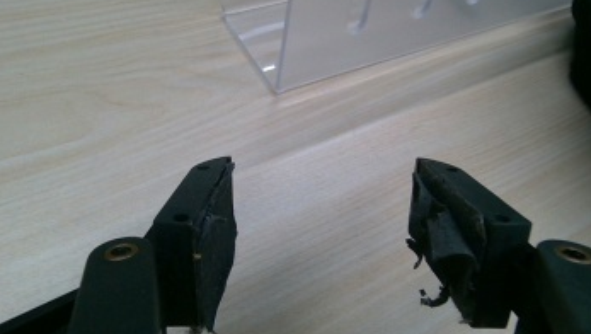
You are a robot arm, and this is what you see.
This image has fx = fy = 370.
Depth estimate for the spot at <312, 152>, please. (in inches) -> The spot at <312, 152> sits about 6.6 in away.
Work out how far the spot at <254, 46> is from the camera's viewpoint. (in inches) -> 7.8 in from the camera.
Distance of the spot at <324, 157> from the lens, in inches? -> 6.6 in or so.
